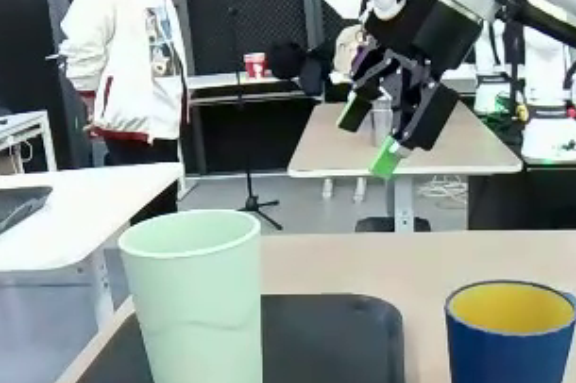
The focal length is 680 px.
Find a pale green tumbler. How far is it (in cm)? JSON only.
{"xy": [195, 259], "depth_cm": 38.0}
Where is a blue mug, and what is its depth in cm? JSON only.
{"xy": [505, 312], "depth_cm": 40.9}
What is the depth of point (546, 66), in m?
1.706
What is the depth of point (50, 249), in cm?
97.0
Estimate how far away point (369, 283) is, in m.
0.724
